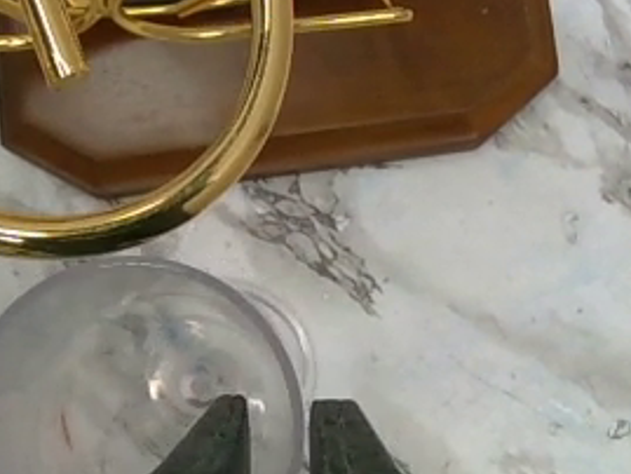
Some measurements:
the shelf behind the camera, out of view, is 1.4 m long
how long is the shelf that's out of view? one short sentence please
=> the shelf is 1.4 m long.
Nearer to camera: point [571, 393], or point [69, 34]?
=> Point [69, 34].
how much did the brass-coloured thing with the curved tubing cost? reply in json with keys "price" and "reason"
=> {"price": null, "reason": "can't tell the price from a photo"}
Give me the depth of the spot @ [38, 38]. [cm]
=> 9.7 cm.
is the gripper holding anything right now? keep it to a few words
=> nothing that i can see
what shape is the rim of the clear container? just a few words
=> round, like a circle
